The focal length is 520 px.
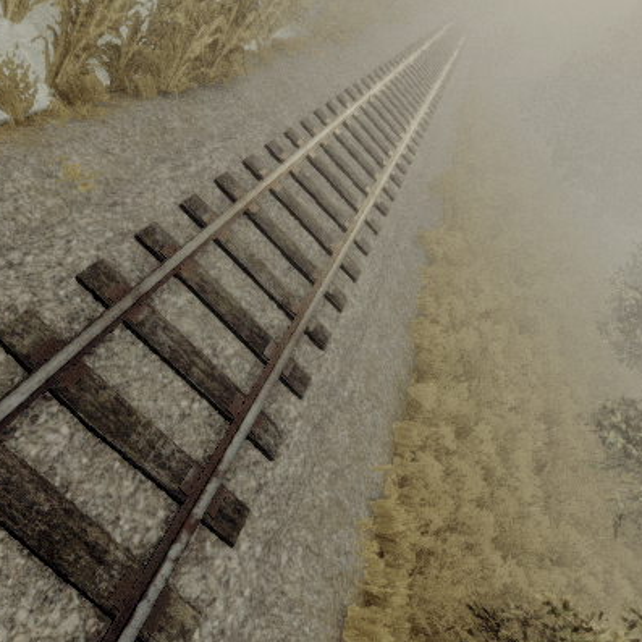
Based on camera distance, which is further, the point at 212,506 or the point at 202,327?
the point at 202,327

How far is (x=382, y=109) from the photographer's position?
49.8ft

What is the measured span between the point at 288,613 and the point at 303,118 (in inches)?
344

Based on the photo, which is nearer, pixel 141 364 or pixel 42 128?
pixel 141 364

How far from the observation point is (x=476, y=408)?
9.35 m

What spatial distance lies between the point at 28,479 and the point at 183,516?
119 cm

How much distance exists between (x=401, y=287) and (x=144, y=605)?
7.61m

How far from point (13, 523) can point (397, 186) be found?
35.8ft

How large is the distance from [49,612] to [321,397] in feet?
12.1

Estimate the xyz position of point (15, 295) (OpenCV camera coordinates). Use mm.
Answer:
(-2458, -206, 3905)

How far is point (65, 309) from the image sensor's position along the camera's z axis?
4.17 metres

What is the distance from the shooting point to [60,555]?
3.09 m

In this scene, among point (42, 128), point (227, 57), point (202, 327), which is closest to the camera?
point (202, 327)

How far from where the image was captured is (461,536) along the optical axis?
23.7 feet

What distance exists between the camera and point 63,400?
3.67 metres

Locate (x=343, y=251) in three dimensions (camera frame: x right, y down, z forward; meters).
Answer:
(0.30, -1.04, 8.01)

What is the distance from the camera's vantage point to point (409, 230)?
11858 millimetres

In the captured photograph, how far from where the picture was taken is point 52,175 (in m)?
5.07

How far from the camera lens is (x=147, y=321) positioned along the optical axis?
4.69 metres

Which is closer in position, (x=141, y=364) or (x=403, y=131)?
(x=141, y=364)

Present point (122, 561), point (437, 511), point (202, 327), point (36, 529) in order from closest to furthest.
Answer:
point (36, 529), point (122, 561), point (202, 327), point (437, 511)

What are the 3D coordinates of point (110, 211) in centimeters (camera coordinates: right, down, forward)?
(-223, -115, 528)
